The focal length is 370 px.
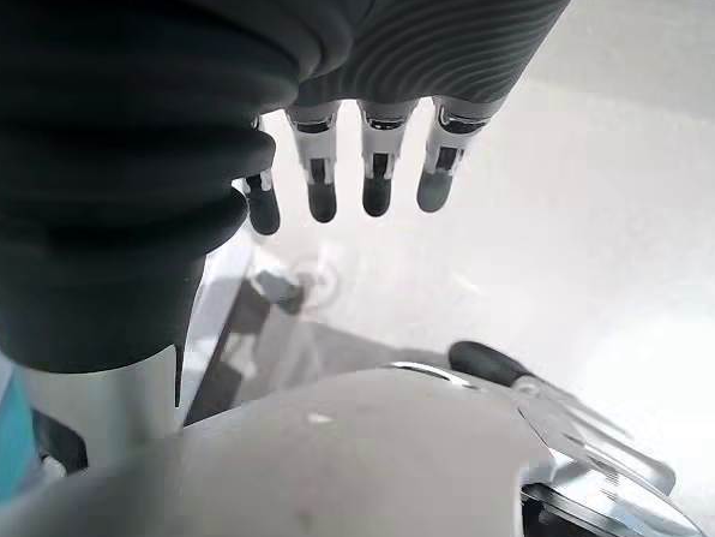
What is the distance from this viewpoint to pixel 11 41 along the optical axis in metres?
0.033

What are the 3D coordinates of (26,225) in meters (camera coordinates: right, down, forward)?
(-0.038, -0.005, 0.041)

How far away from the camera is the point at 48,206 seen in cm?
4.0

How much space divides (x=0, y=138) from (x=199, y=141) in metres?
0.019

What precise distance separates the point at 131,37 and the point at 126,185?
15 millimetres

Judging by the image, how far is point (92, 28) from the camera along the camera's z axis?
0.033 m

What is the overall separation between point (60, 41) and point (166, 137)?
12 millimetres

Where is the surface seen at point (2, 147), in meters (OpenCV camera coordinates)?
(-0.036, -0.012, 0.037)

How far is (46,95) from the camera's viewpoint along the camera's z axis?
0.117ft

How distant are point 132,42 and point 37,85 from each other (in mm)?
10

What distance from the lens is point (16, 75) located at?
34 millimetres

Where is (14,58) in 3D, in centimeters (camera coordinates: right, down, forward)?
(-3.2, -2.0, 3.3)

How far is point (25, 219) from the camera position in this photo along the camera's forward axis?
0.135ft

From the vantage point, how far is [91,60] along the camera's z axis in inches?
1.35

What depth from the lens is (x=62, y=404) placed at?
54mm

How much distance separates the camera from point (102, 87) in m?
0.036
